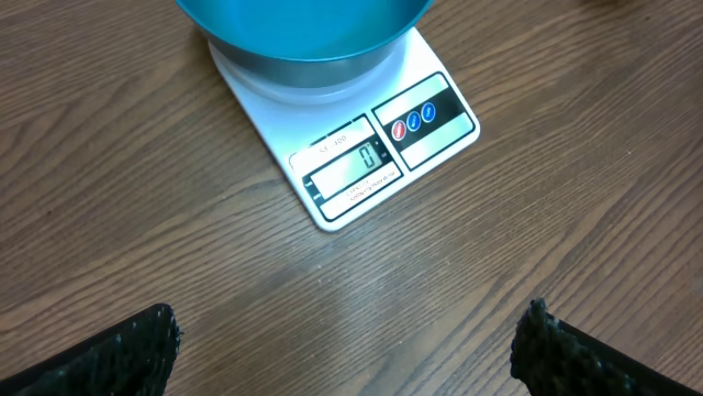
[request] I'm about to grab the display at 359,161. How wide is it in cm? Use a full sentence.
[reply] The width of the display at 359,161 is 2.0 centimetres.
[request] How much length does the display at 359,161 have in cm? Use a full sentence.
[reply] Measured end to end, the display at 359,161 is approximately 5.1 centimetres.
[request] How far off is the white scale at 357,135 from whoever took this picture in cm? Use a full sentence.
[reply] The z-distance from the camera to the white scale at 357,135 is 26.4 centimetres.
